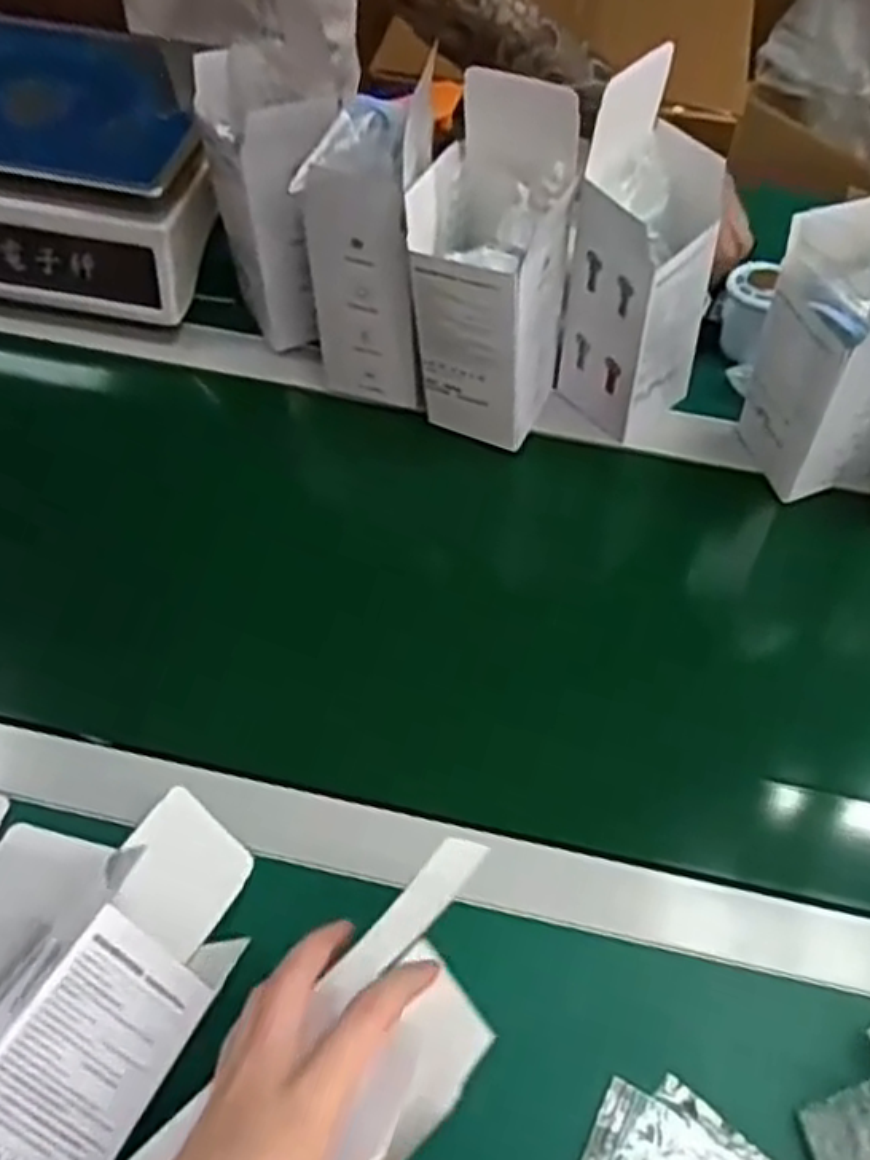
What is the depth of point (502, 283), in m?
0.623
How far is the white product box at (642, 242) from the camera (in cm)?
66.9
